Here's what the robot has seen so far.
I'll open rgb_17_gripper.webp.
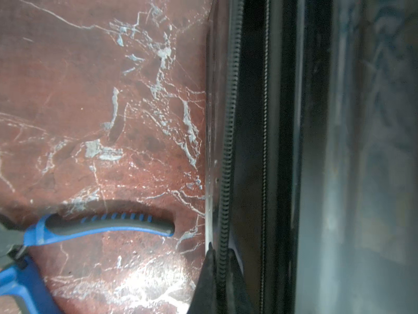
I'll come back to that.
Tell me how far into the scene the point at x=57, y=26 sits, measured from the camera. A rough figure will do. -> It's roughly 16 cm from the lens.
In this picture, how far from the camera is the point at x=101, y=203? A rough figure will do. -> That's 17 cm.
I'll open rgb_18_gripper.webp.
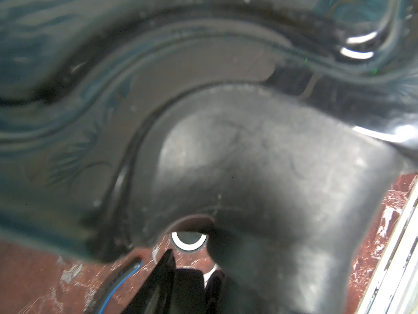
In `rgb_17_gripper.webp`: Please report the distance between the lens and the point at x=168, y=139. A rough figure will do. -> Depth: 18 cm.
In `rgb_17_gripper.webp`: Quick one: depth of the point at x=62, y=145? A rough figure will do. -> About 16 cm from the camera.
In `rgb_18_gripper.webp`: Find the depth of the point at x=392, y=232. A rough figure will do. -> Looks like 29 cm.
